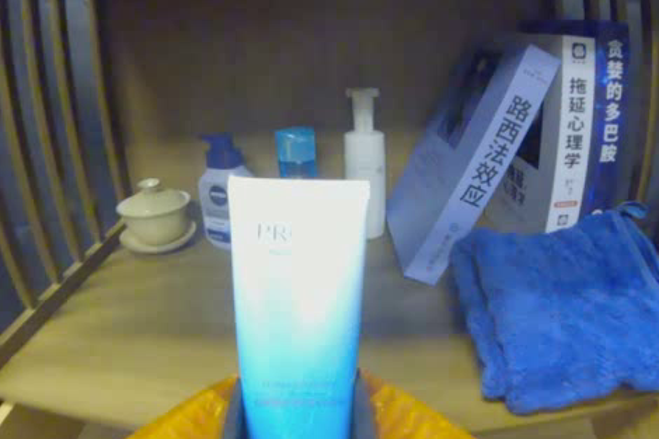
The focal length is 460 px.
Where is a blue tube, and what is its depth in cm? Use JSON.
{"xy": [295, 218], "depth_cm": 12.2}
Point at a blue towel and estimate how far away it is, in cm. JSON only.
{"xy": [588, 326], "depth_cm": 24.1}
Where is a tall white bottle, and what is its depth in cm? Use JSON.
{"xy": [363, 143], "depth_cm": 44.7}
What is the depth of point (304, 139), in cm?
42.4
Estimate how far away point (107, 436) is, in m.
0.33
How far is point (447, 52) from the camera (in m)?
0.46
